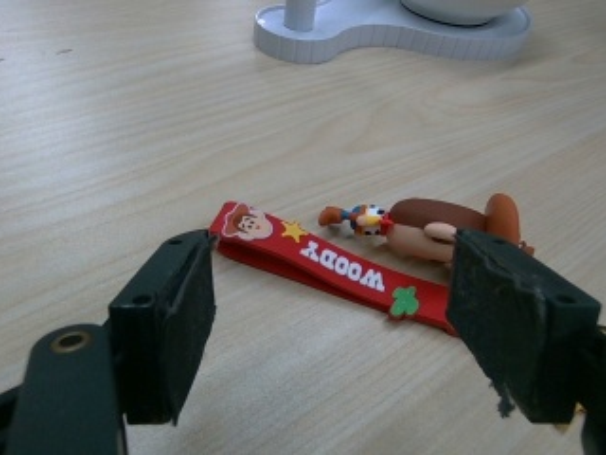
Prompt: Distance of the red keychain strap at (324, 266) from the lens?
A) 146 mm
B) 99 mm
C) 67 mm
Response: A) 146 mm

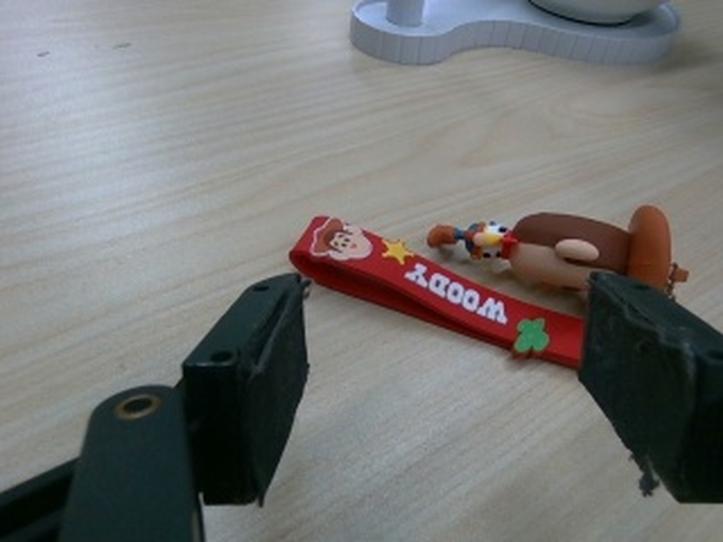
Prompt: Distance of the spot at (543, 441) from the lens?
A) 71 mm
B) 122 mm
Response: B) 122 mm

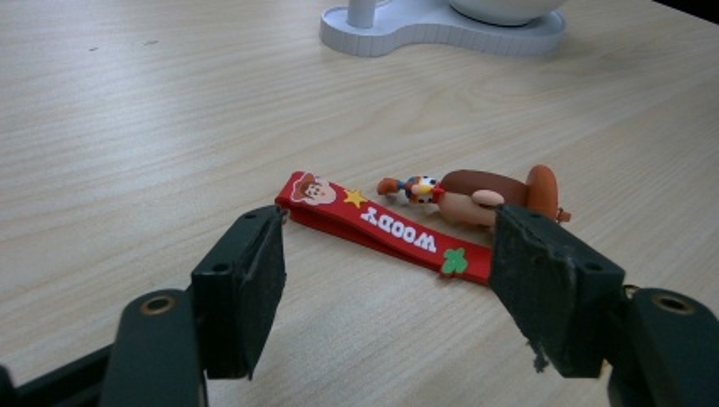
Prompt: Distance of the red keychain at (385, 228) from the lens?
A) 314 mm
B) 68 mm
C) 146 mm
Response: C) 146 mm

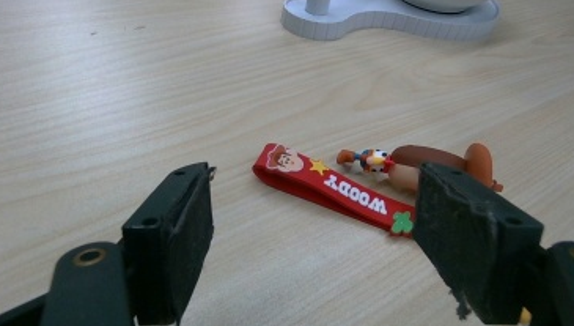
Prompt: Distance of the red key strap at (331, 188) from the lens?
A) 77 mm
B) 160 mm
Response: B) 160 mm

